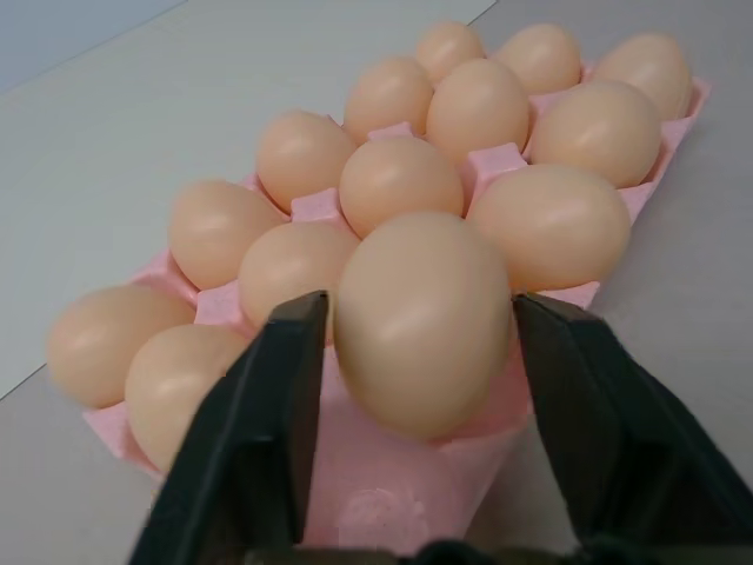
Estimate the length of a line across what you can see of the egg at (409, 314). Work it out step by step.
True size ≈ 4.0 cm
Edges: (341, 278), (503, 365)
Size in pixels = √((503 − 341)² + (365 − 278)²) = 184 px
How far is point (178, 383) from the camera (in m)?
0.11
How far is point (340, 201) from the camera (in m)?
0.15
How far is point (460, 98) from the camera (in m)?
0.17
